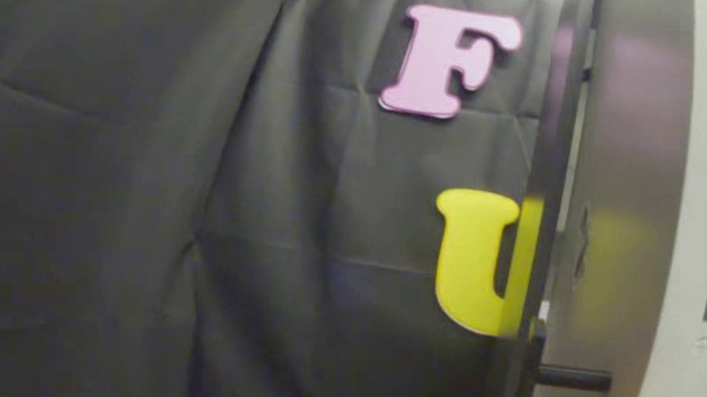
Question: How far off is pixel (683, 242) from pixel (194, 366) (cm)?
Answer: 77.9 centimeters

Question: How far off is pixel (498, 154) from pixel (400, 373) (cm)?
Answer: 40.8 centimeters

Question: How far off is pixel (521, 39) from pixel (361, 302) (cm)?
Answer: 52.6 centimeters

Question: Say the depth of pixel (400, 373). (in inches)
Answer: 24.0 inches

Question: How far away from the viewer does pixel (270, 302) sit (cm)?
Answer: 65.6 centimeters

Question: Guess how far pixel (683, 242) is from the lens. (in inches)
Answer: 3.7 inches

